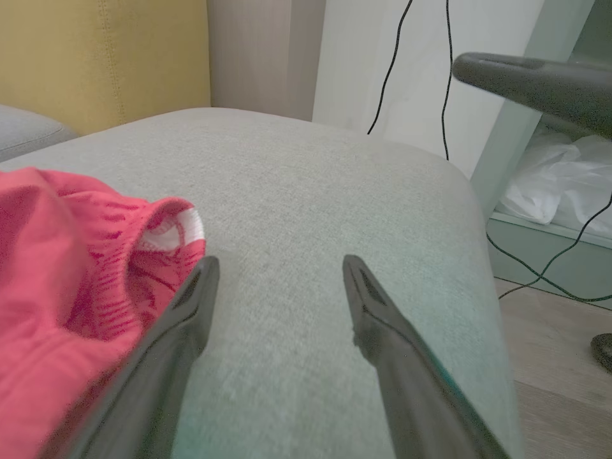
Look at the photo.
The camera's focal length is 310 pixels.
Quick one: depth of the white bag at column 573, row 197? 647 millimeters
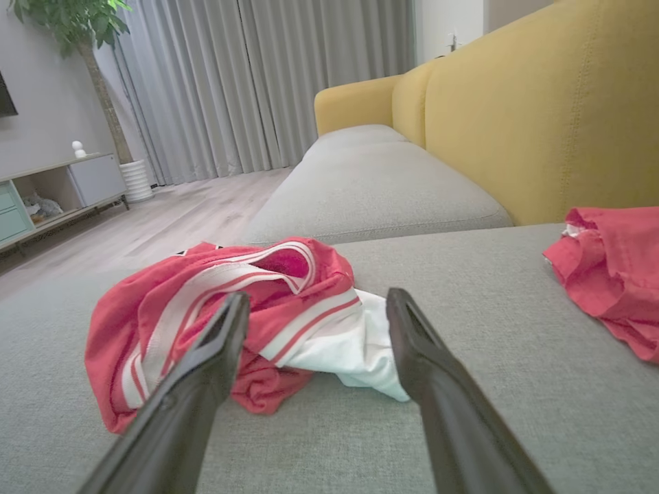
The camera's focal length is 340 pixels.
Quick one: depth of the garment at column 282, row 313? 226 millimeters
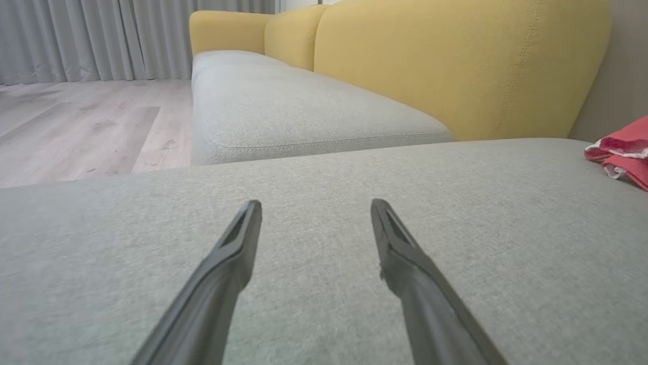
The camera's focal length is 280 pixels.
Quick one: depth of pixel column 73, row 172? 1016 millimeters
